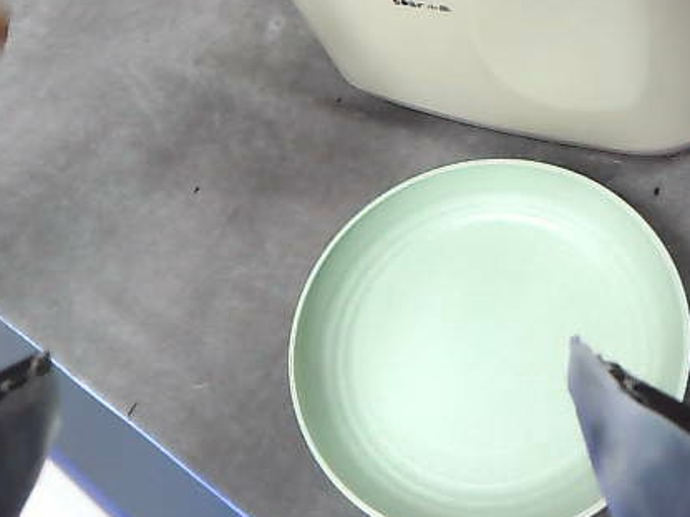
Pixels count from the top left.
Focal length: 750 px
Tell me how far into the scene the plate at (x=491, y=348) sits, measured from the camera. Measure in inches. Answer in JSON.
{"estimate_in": 15}
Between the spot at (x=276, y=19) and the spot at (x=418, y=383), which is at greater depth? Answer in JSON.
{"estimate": "spot at (x=276, y=19)"}
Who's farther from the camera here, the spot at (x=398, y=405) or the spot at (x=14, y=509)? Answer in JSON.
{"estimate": "spot at (x=398, y=405)"}
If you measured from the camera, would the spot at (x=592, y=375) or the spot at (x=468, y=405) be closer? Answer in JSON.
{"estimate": "spot at (x=592, y=375)"}
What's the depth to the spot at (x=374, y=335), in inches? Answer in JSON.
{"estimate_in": 16}
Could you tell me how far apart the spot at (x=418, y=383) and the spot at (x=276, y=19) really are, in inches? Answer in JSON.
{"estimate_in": 13}
